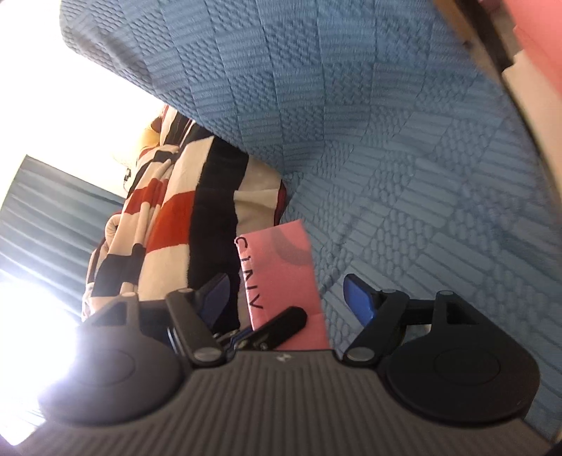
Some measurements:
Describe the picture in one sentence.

A black gripper is near a pinkish-red item with black markings, with a blue quilted fabric surface and a striped red, black and cream cloth behind it.

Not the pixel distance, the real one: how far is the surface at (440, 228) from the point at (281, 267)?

approx 5.3 in

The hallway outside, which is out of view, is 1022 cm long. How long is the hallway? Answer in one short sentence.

The hallway is 1022 cm long.

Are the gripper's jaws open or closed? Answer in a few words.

Slightly open

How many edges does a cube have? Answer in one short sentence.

A cube has 12 edges.

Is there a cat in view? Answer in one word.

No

